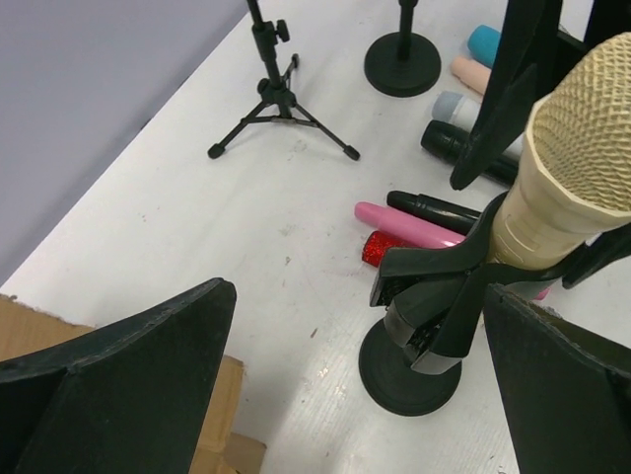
Does the round-based stand at (409, 392) lie left or right of the jaws? Tell me briefly. Easy: right.
From fingertips to the cardboard box at (6, 330), what's the distance? Roughly is fine. Tell me briefly. Around 13 in, I'd say.
Based on this wrist cam shot, is the microphone at (630, 123) left of where the TCP is now? Reply YES or NO. NO
Given the gripper's current pointing direction, how far ahead of the fingertips is the round-based stand at (409, 392)? Roughly is fine. Tell me briefly. Looks like 3 in.
